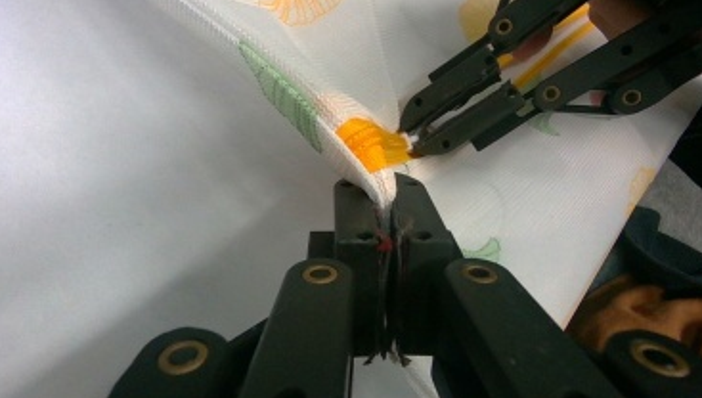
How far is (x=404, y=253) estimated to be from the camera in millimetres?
79

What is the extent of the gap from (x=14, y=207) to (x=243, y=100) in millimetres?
78

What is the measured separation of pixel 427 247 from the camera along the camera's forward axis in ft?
0.257

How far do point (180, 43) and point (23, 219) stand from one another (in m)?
0.078

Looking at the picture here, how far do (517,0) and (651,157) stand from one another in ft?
0.501

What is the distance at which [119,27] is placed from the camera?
0.143 metres

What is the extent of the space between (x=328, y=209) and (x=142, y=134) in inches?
2.60

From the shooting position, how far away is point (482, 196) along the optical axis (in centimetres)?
19.1

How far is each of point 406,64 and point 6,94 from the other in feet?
0.502

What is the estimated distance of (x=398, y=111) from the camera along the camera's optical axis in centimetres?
18.4

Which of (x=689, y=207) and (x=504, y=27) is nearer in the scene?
(x=504, y=27)

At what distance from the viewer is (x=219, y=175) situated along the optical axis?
0.137 meters

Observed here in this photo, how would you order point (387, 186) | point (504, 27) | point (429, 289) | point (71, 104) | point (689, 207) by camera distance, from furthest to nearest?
1. point (689, 207)
2. point (504, 27)
3. point (71, 104)
4. point (387, 186)
5. point (429, 289)

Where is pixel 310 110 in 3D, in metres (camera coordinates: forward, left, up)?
(0.107, 0.010, 0.023)

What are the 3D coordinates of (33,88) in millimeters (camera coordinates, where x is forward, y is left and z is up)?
(123, 98, 34)

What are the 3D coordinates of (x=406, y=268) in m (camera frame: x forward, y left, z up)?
(0.078, -0.010, -0.013)

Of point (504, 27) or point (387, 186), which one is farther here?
point (504, 27)

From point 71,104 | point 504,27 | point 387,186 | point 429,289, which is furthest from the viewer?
point 504,27

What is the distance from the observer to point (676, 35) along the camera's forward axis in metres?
0.137

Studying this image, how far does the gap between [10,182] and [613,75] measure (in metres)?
0.190

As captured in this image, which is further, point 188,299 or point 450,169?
point 450,169

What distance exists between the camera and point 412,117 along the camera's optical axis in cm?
17.7

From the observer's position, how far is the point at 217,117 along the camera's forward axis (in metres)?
0.145
